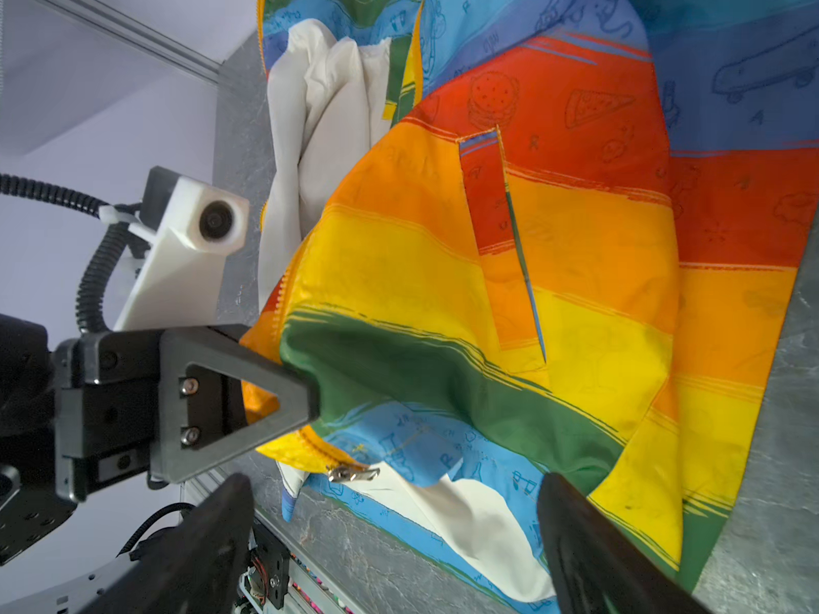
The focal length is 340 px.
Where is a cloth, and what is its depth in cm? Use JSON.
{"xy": [537, 282], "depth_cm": 19.9}
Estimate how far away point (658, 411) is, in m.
0.176
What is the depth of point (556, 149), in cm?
18.9
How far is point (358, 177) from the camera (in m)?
0.175
